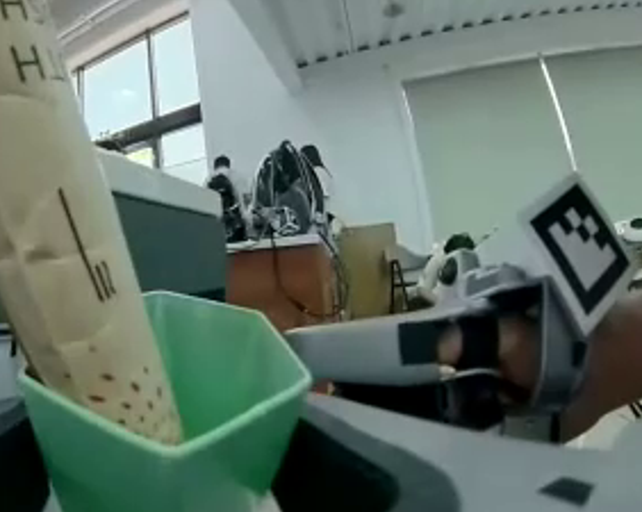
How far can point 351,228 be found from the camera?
145.30 inches

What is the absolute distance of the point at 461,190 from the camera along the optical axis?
3847mm

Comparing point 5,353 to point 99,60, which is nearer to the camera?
point 5,353

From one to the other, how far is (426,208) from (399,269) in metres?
0.816

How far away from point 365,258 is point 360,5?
238.4 cm

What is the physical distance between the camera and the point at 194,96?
4.377 metres

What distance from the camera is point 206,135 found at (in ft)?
13.325

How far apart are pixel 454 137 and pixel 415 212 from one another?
0.936 meters

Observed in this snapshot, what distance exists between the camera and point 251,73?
12.982ft

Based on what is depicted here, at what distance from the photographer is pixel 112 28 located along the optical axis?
4064mm

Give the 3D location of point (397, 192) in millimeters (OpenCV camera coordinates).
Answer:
(815, -653, 3838)

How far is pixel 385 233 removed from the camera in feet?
12.168

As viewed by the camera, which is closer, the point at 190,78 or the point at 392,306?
the point at 392,306

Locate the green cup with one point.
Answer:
[158, 458]

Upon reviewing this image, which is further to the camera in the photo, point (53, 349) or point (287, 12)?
point (287, 12)

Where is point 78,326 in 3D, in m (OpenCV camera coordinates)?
(-0.049, 0.017, 0.060)

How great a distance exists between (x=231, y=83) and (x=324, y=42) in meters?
1.334

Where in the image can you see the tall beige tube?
(33, 151)

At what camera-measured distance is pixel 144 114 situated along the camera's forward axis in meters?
4.475
